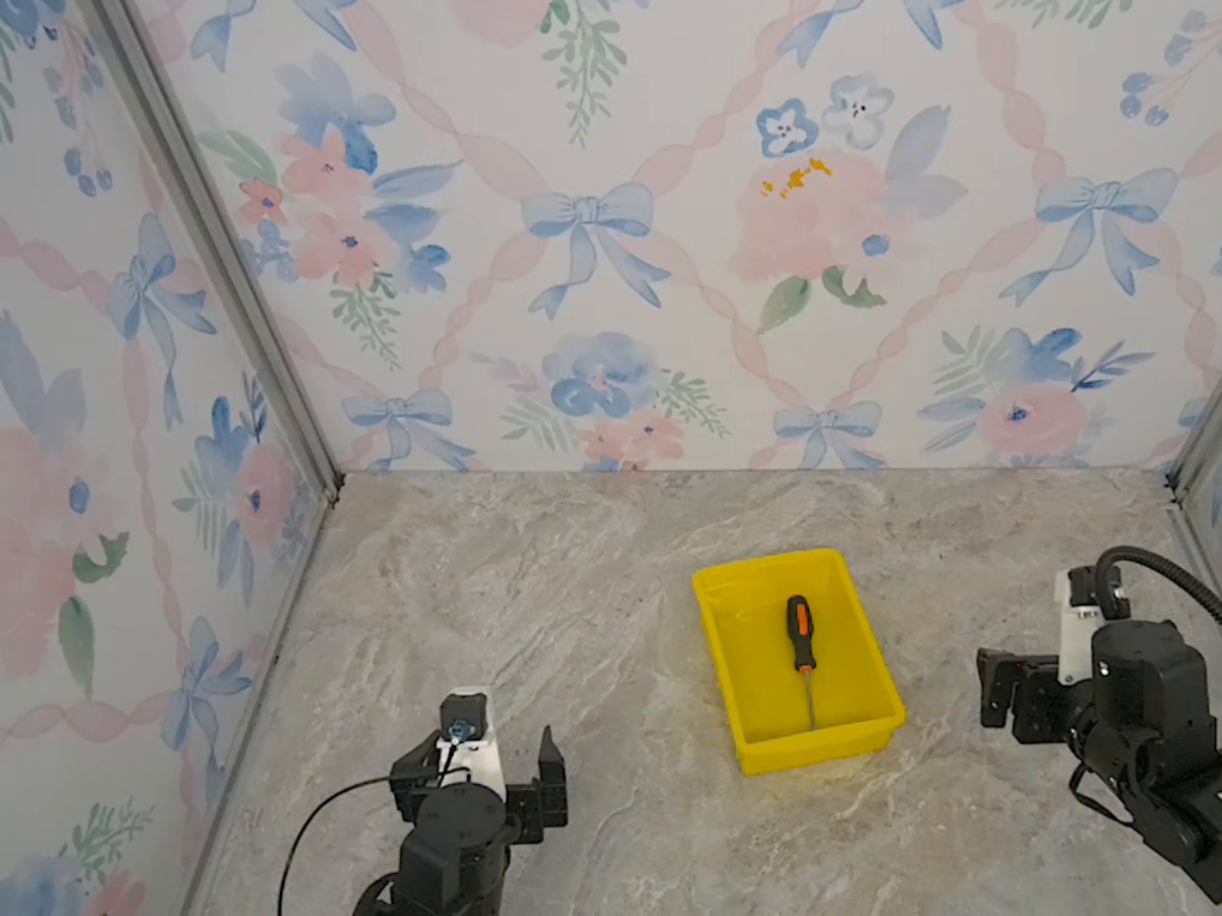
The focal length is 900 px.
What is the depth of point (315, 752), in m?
0.973
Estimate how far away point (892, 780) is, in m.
0.953
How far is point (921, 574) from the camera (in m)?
1.119
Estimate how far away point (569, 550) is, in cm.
115.0
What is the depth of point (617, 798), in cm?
94.1
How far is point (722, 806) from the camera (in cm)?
93.3
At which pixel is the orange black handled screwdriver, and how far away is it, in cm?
(802, 624), 103.8 cm
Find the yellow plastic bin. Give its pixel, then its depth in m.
(777, 712), 0.993 m
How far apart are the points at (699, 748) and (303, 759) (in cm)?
42.7
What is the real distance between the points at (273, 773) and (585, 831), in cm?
34.4
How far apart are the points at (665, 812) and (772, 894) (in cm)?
13.9
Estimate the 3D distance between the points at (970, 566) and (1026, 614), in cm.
9.3
